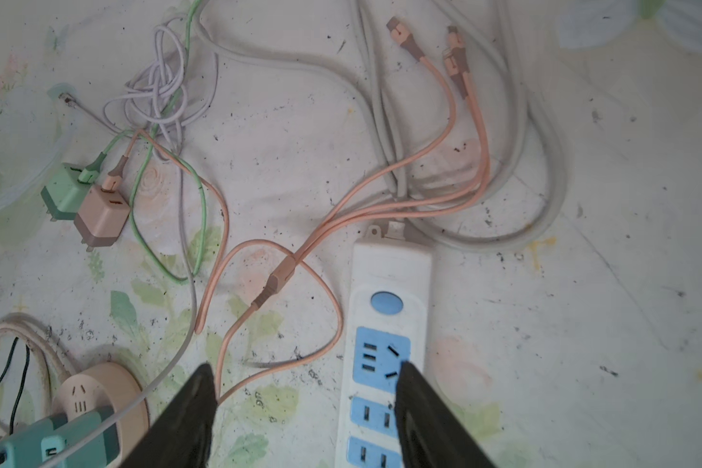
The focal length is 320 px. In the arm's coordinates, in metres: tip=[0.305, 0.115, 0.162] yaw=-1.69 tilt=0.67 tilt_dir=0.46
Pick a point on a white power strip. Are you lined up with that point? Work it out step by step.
White power strip: pixel (390, 340)
Going straight down, the gripper lands at: (378, 294)
Gap right in the image ≈ 0.007 m
Gap up in the image ≈ -0.025 m
Image right, in the arm's axes = (cos(yaw), sin(yaw)) = (cos(-1.69), sin(-1.69)) = (-0.119, -0.993)
Image up, in the arm's axes = (-sin(yaw), cos(yaw)) = (0.993, -0.119)
Move = gap right × image right + gap up × image up = 0.007 × (-0.119, -0.993) + (-0.025) × (0.993, -0.119) = (-0.026, -0.004) m
Target = tip + move = (0.305, 0.115) + (-0.026, -0.004) = (0.279, 0.111) m
Length of the move = √((-0.026)² + (-0.004)²) = 0.026 m
Lined up (within 0.02 m)? 0.026 ≥ 0.02, so no
